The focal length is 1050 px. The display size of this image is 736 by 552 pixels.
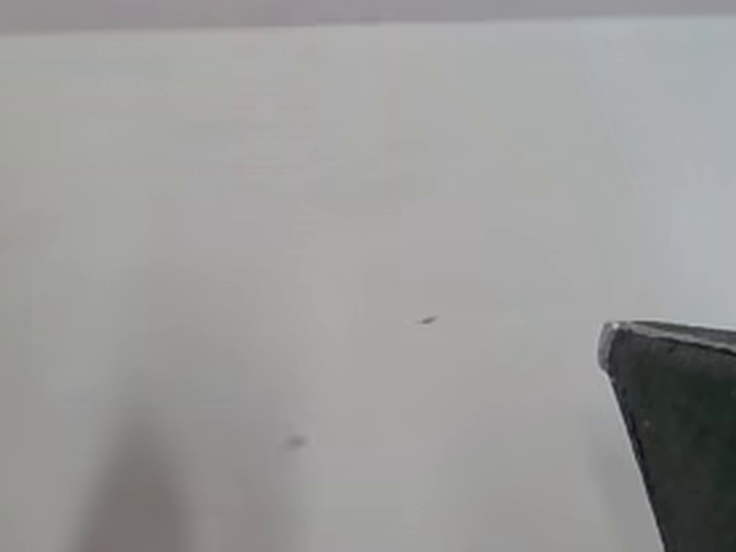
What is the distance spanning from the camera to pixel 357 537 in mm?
130

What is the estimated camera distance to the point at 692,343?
0.093 meters

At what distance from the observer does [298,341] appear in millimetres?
152

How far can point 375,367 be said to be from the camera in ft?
0.490

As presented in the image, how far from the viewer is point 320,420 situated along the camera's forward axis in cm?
14.2

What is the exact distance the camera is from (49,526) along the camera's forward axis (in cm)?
12.5

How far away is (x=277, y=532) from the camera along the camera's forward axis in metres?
0.130
